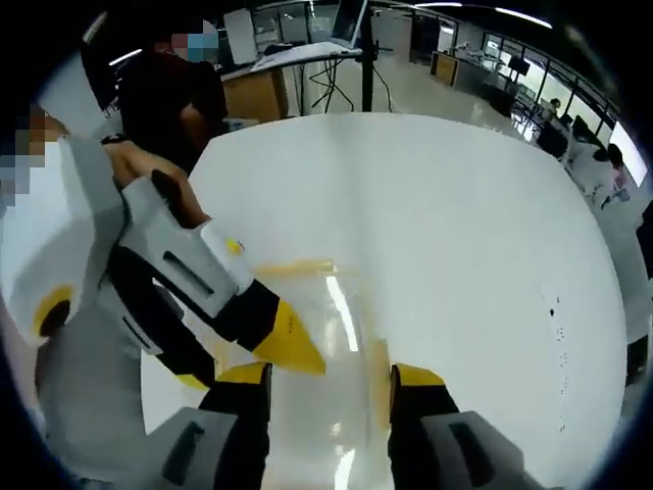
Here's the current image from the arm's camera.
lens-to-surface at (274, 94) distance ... 132 cm
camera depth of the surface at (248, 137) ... 38 cm
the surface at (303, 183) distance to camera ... 29 cm
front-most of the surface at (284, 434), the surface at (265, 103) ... The surface at (284, 434)
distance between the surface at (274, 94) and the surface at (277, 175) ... 164 cm
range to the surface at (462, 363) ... 17 cm
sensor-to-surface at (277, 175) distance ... 31 cm
